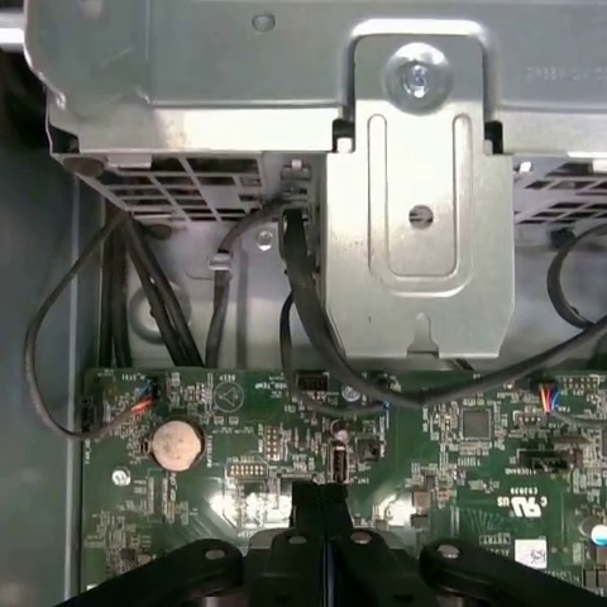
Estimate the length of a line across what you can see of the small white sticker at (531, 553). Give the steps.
Actual span ≈ 1.4 cm
Opposite edges: (514, 553), (548, 553)
Span in the image = 548 − 514 = 34 px
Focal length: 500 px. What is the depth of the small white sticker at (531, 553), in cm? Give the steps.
Distance from the camera = focal length × actual span / span in the image = 500 × 1.4 / 34 = 20.6 cm
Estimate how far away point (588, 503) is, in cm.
20.5
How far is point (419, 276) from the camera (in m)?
0.127
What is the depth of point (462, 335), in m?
0.127
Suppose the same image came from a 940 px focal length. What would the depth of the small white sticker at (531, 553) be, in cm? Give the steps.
Distance from the camera = focal length × actual span / span in the image = 940 × 1.4 / 34 = 38.7 cm
